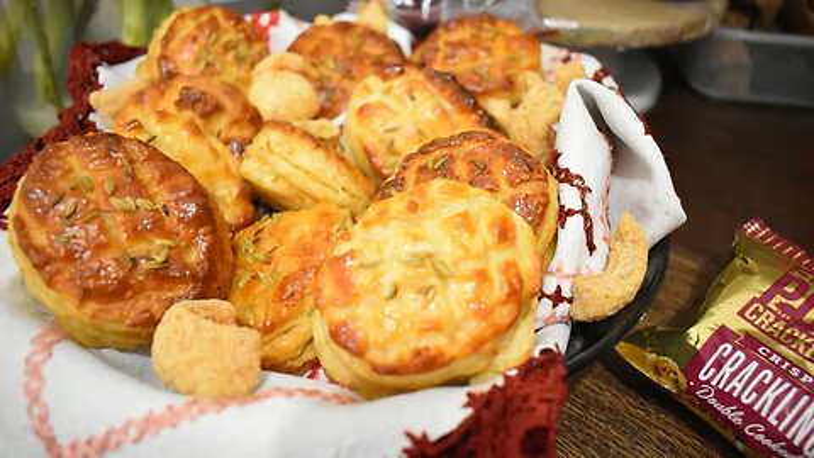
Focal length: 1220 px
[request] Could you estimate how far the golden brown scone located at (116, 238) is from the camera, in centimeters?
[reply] 33.2 centimeters
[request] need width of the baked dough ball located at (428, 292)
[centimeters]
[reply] 6.4 centimeters
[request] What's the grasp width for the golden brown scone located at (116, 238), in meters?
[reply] 0.064 meters
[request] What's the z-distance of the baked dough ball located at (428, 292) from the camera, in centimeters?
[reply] 31.6 centimeters
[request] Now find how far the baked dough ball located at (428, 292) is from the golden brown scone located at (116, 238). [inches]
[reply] 3.5 inches
